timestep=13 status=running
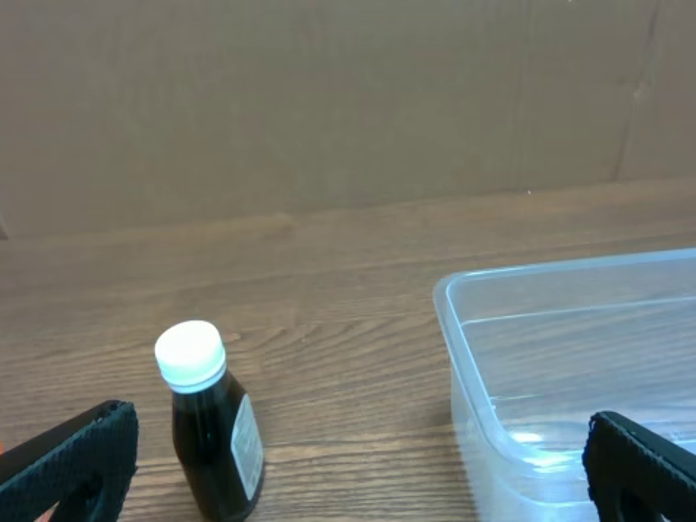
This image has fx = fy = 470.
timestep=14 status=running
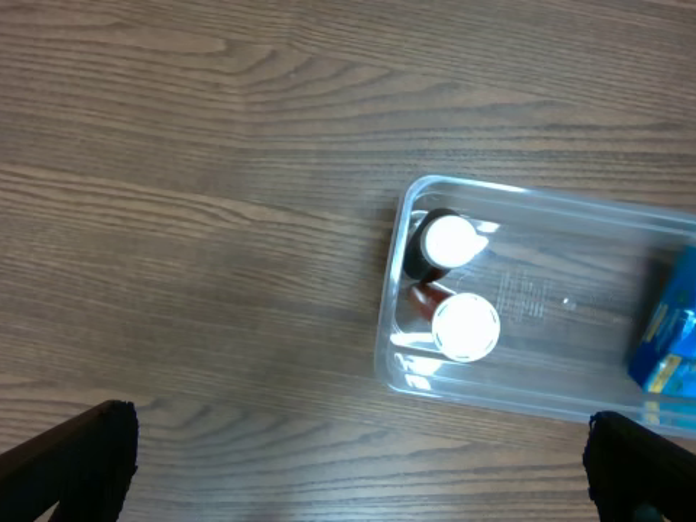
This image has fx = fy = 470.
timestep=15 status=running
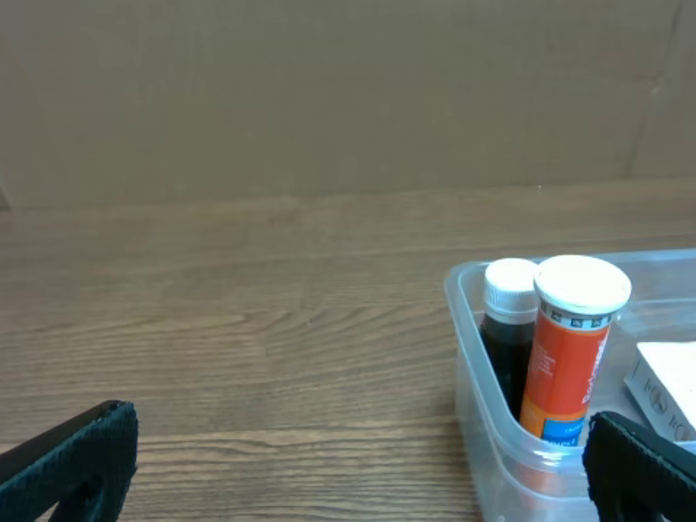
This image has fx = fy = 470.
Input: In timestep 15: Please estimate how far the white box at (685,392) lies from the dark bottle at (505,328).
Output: Roughly 11.7 cm.
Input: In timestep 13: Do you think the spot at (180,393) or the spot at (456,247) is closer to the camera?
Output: The spot at (180,393).
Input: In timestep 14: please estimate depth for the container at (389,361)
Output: Roughly 37.2 cm.
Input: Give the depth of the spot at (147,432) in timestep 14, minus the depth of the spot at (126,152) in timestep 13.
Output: -19.6 cm.
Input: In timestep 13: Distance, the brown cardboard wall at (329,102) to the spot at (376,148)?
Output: Roughly 7.8 cm.
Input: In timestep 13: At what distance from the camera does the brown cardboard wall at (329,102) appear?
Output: Roughly 54.4 cm.
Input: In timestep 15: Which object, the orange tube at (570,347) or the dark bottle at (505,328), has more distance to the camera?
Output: The dark bottle.
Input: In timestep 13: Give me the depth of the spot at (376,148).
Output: Roughly 57.5 cm.
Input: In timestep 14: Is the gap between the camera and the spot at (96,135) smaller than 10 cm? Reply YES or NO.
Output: NO.
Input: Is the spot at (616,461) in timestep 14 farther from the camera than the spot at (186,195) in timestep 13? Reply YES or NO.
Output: NO.
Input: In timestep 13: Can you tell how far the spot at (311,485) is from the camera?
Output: Roughly 27.3 cm.
